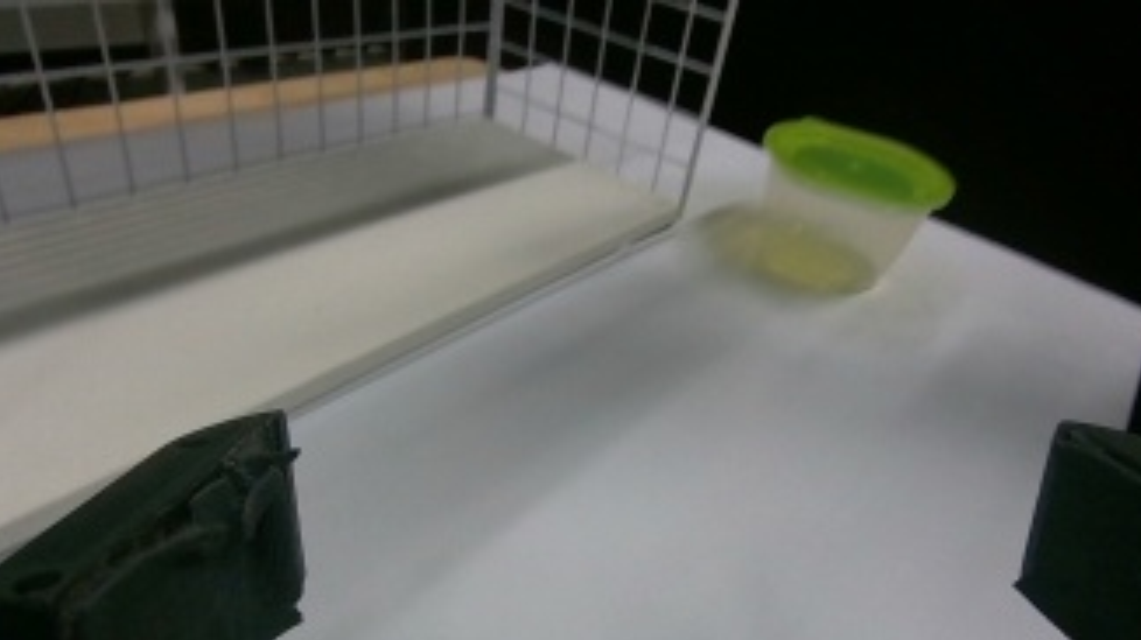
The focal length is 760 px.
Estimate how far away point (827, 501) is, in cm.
28.5
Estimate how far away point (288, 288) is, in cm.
30.5
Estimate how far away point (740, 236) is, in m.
0.46
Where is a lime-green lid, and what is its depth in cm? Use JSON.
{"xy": [852, 162], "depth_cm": 41.8}
